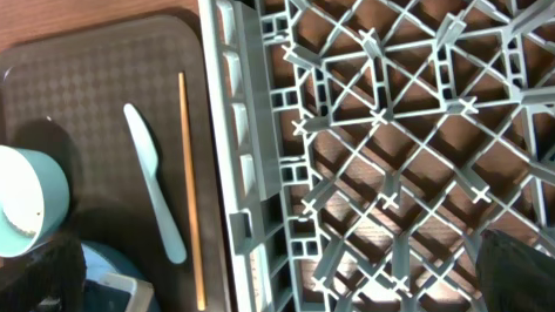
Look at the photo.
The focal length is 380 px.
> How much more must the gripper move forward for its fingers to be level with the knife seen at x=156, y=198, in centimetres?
About 25.0cm along the axis.
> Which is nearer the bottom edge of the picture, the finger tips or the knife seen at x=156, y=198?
The finger tips are closer to the bottom edge than the knife seen at x=156, y=198.
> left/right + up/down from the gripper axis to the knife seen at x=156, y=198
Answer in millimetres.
It's 132mm left and 158mm down.
